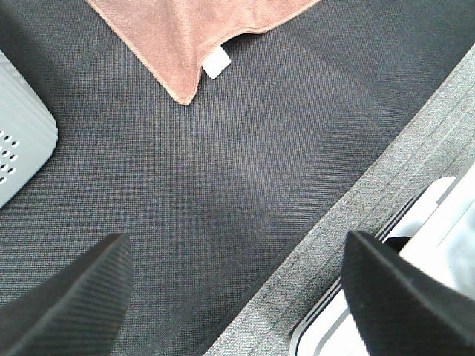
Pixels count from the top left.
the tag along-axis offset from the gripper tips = 0.286 m.
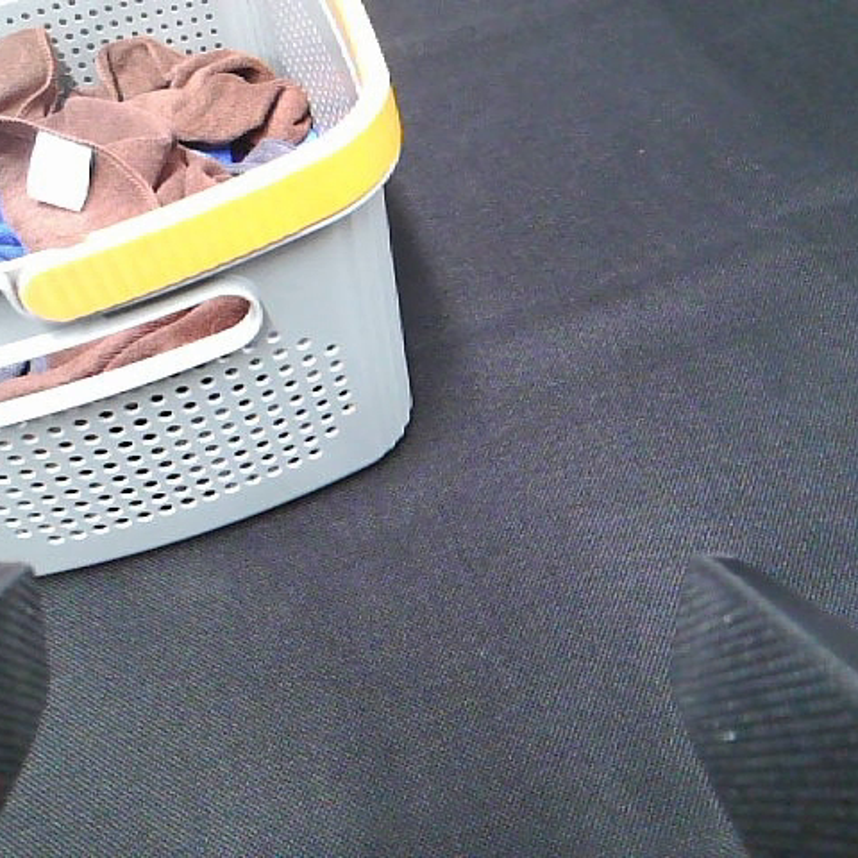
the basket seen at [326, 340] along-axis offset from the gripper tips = 0.240 m.
